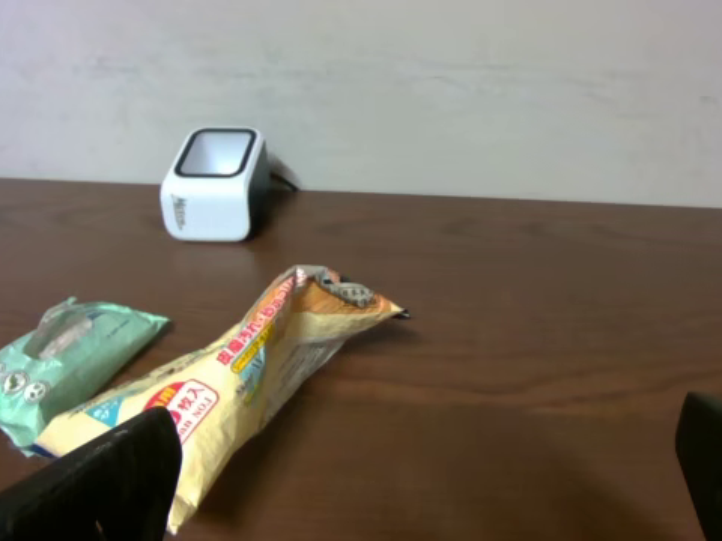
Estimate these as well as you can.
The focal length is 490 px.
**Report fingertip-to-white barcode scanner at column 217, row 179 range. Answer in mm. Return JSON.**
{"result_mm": 445}

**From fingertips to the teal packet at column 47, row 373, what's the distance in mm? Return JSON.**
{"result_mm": 294}

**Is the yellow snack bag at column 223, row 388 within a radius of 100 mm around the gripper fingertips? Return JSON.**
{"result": false}

